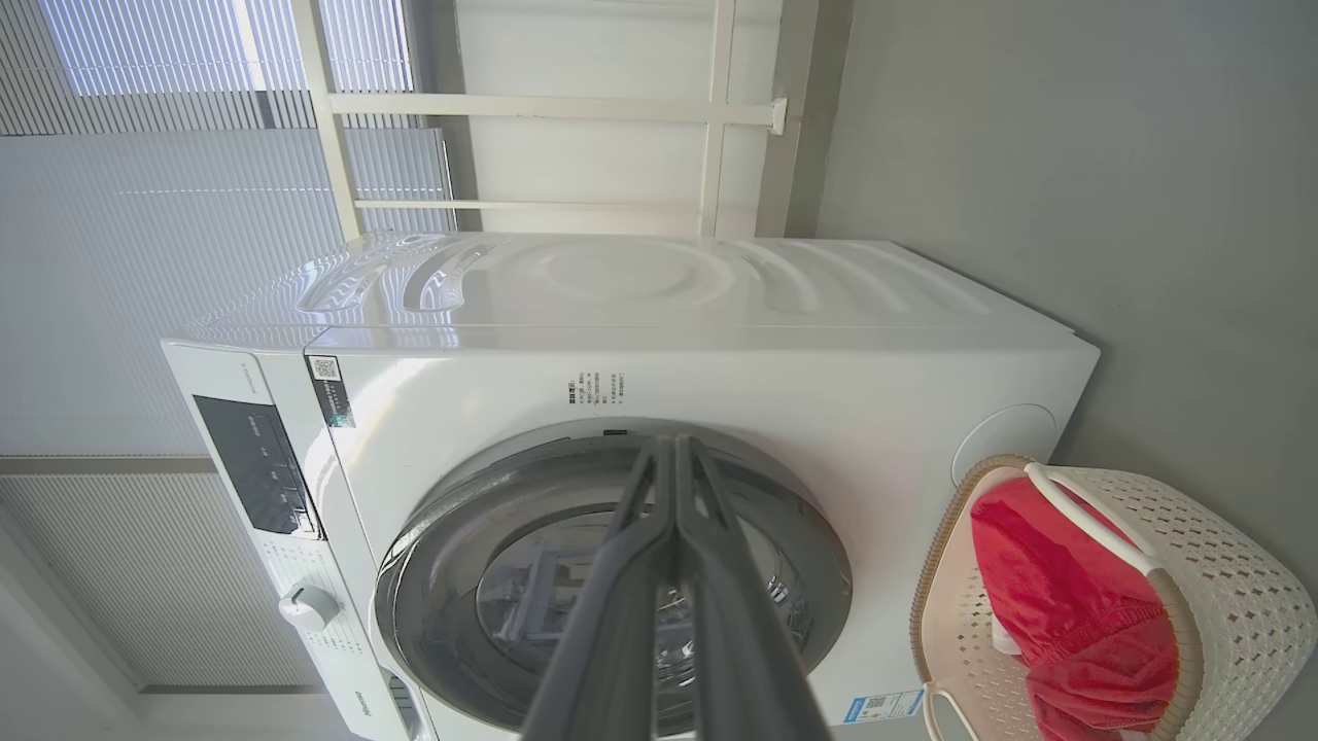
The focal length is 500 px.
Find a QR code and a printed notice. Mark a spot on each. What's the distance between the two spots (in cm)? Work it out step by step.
QR code: at (322, 363), depth ≈ 37.8 cm
Printed notice: at (597, 389), depth ≈ 39.6 cm
Gap across the image ≈ 20.9 cm
Depth gap = 39.6 − 37.8 = 1.8 cm
Straight-line distance = √(gap across the image² + depth gap²) = √(20.9² + 1.8²) = 21.0 cm
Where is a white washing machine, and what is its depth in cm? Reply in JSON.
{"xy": [432, 392], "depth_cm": 39.4}
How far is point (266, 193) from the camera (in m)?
1.092
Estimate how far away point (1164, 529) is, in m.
0.280
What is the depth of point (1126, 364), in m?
0.426
